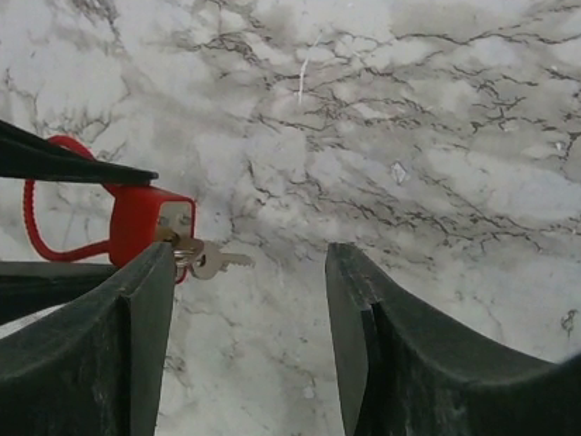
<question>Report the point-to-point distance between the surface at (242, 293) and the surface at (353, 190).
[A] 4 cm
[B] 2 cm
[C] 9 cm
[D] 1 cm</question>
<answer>C</answer>
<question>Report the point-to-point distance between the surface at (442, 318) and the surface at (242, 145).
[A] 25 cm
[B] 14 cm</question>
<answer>A</answer>
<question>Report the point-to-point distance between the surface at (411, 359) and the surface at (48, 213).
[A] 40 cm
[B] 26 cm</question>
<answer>A</answer>
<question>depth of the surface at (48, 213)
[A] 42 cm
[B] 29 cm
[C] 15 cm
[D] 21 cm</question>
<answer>A</answer>
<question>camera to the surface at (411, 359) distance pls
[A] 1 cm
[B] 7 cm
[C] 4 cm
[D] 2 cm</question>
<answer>B</answer>
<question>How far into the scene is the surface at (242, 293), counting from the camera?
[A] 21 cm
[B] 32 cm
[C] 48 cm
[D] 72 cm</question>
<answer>B</answer>
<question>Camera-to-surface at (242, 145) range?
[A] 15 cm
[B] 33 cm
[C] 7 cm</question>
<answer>B</answer>
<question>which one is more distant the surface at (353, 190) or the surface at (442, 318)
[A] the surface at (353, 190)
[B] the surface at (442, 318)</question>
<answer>A</answer>
